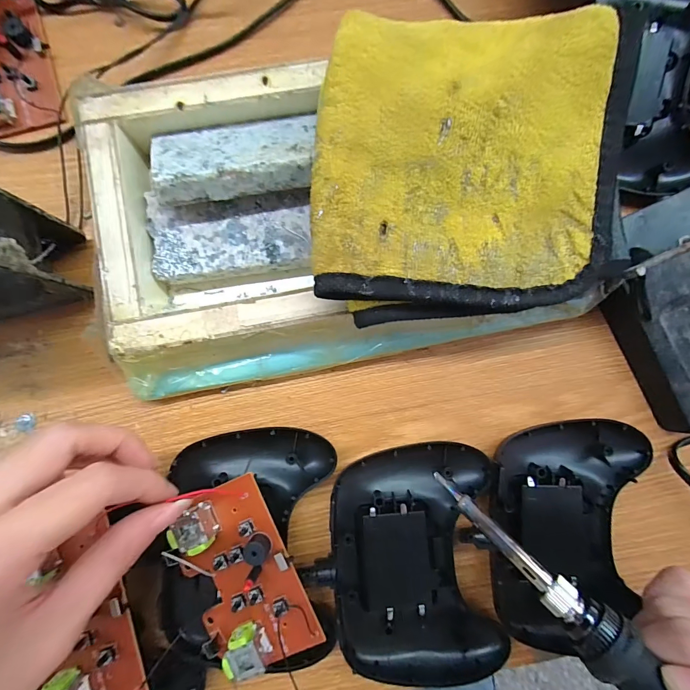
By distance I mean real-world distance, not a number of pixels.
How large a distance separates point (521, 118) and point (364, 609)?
260 millimetres

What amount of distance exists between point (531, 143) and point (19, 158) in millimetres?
295

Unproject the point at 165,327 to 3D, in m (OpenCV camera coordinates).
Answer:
(-0.088, -0.009, 0.178)

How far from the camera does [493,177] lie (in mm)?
168

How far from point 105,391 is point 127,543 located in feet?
0.331

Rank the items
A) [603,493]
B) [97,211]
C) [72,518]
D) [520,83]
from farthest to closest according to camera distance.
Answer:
[603,493] > [97,211] > [520,83] > [72,518]

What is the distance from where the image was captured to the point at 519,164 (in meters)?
0.168

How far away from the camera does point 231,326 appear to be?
0.178 m

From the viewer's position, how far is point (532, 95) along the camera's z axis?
0.160m

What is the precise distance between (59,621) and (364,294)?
0.162 meters

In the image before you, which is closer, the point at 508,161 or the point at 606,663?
the point at 606,663

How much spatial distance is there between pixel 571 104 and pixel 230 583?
0.287 metres

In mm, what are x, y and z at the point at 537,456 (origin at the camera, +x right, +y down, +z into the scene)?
(113, 66, 209)

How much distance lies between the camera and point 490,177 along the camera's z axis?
16.8 centimetres

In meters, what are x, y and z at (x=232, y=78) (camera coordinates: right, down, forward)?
(-0.059, -0.139, 0.187)

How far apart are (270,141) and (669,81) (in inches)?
9.32

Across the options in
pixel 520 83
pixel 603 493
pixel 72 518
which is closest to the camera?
pixel 72 518

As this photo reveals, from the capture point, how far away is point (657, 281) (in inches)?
8.03

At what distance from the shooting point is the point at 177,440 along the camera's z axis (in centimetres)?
21.4

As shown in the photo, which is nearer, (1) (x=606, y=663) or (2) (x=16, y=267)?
(1) (x=606, y=663)

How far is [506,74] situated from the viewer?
6.12 inches

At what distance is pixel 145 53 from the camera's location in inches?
8.67

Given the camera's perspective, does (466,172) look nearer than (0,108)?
Yes
